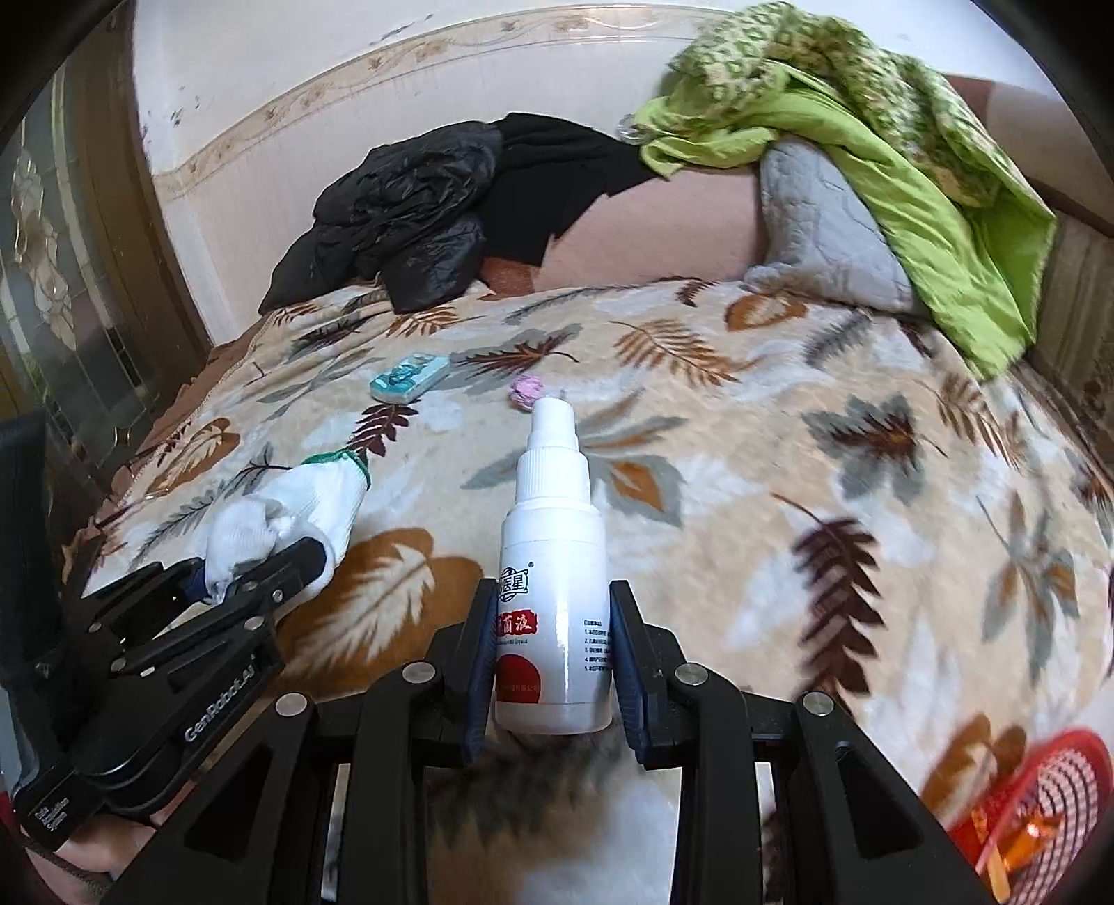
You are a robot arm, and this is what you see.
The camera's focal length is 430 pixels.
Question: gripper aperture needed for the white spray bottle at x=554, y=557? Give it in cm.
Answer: 2.8 cm.

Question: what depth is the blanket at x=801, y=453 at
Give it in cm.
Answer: 27.6 cm.

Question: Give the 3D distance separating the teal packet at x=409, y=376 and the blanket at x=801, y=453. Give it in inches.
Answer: 14.0 in.

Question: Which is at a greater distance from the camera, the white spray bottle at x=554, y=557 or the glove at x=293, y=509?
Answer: The glove.

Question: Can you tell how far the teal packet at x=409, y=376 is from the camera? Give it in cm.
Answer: 39.7 cm.

